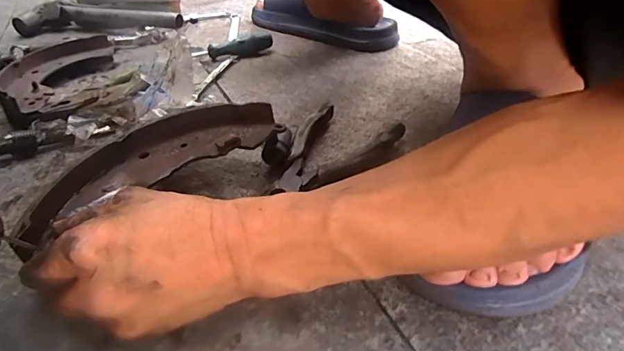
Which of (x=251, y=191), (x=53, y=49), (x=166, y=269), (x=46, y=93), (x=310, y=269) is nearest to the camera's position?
(x=166, y=269)

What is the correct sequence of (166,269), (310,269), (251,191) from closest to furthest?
(166,269)
(310,269)
(251,191)

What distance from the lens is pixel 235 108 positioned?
0.350m

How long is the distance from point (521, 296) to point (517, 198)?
7.6cm

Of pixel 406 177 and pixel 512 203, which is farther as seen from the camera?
pixel 406 177

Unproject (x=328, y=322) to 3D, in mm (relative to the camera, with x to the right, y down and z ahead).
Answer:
(9, 88, 252)

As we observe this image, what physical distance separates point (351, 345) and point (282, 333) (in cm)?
4.0

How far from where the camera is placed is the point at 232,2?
87.3 cm

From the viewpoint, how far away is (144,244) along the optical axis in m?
0.200

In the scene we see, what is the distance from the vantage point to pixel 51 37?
0.677 metres

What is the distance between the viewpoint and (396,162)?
240mm

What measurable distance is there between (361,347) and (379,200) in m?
0.089

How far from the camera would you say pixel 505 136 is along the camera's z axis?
0.215 m

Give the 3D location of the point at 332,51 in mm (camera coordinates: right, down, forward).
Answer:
(30, -189, 611)

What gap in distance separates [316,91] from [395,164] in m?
0.285

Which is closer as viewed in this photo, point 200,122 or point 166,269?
point 166,269

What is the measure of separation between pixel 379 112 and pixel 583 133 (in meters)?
0.270

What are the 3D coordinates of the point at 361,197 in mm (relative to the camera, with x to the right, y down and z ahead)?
(26, 11, 220)

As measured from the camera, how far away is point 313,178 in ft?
1.133

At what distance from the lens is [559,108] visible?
217 millimetres

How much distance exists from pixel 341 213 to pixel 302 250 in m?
0.030

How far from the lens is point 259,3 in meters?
0.726

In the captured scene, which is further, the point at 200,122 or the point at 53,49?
the point at 53,49
